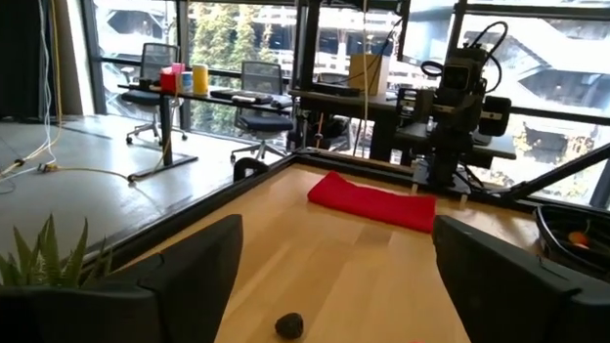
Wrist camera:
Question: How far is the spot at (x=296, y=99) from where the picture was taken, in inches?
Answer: Around 49.8 in.

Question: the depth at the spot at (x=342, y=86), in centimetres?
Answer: Around 121.5 cm.

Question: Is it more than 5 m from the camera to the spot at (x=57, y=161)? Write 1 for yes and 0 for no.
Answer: 0

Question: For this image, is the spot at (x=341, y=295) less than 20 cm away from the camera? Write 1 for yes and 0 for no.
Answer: 0

